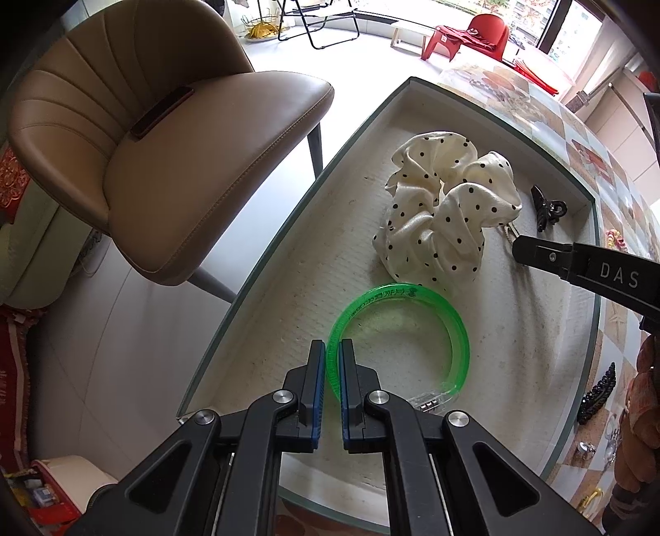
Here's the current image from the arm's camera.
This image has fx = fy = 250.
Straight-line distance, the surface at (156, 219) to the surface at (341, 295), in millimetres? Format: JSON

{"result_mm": 324}

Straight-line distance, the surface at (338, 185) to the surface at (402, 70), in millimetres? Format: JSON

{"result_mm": 1563}

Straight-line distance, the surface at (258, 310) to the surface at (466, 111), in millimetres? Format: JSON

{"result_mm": 225}

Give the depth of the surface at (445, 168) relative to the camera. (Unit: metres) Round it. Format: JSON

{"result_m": 0.12}

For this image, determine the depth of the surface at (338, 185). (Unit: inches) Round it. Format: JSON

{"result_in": 6}

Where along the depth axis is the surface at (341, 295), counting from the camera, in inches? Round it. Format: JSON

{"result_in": 6}

